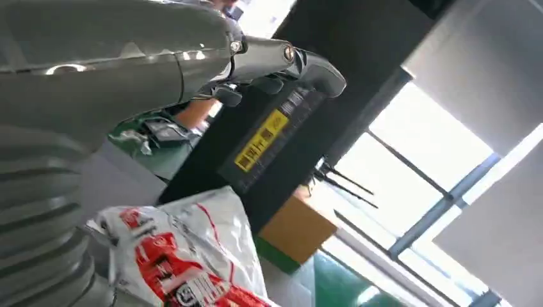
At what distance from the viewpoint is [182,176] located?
0.342 meters

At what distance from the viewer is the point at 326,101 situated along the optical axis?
0.918 feet

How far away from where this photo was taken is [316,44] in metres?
0.272

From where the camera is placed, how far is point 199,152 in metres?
0.328

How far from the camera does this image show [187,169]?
33.8 cm

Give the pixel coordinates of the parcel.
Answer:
(186, 262)
